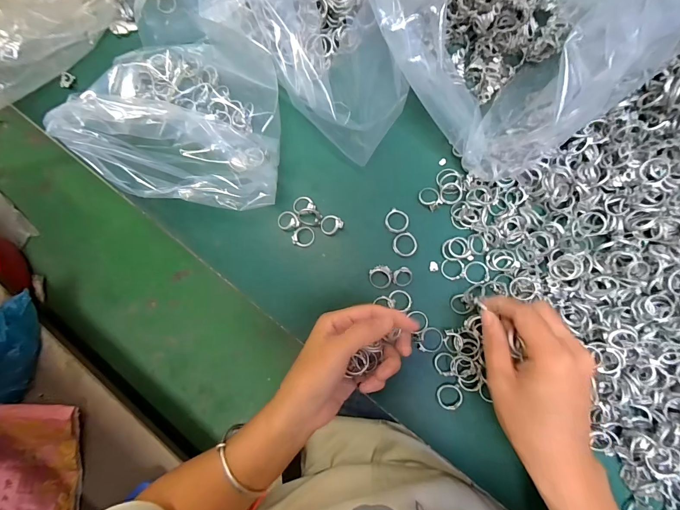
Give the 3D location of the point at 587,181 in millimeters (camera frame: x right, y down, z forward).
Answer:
(213, -63, 313)

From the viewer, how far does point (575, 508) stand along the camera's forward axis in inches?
8.96

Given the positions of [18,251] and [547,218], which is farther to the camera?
[18,251]

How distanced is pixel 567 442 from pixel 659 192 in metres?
0.221

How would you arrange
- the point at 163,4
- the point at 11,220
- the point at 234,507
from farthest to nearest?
the point at 11,220, the point at 163,4, the point at 234,507

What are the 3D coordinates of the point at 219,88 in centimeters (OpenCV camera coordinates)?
(-12.7, -17.4, 36.0)

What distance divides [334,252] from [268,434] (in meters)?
0.170

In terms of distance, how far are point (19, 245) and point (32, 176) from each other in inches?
8.93

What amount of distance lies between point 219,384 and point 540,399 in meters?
1.024

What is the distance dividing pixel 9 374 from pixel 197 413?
1.576ft

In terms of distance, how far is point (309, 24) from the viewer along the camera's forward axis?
1.107 feet

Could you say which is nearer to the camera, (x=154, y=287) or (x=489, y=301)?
(x=489, y=301)

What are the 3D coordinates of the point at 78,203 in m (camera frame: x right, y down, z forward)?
(-0.847, -0.165, 1.079)

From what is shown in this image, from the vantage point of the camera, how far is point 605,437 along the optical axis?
0.304m

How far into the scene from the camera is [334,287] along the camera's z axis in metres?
0.342

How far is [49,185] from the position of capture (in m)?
1.078

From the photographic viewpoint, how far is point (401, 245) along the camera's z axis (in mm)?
336

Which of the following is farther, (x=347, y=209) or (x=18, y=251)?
(x=18, y=251)

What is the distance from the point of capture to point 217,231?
13.56 inches

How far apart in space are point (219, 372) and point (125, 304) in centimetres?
36.7

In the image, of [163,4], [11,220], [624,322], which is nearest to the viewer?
[624,322]

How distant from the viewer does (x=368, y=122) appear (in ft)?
1.081

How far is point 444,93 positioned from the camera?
299 millimetres
